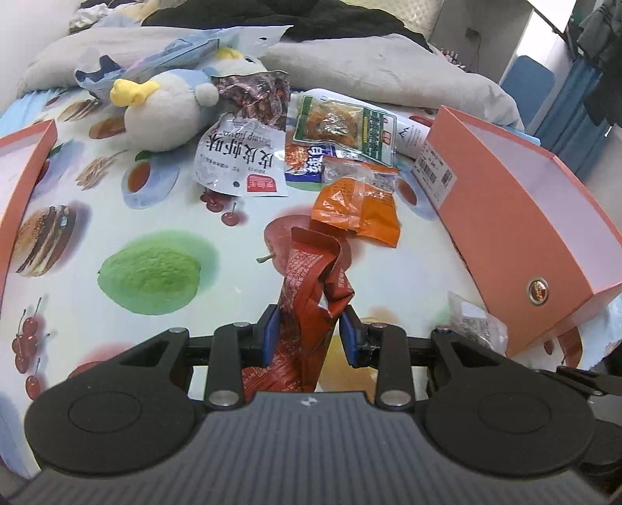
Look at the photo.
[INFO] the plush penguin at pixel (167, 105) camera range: 25.5 cm
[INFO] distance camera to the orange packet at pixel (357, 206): 29.4 cm
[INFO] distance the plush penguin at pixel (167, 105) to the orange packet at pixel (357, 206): 23.0 cm
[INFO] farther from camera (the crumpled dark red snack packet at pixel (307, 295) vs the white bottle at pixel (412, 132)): The white bottle
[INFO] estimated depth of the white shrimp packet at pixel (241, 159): 30.5 cm
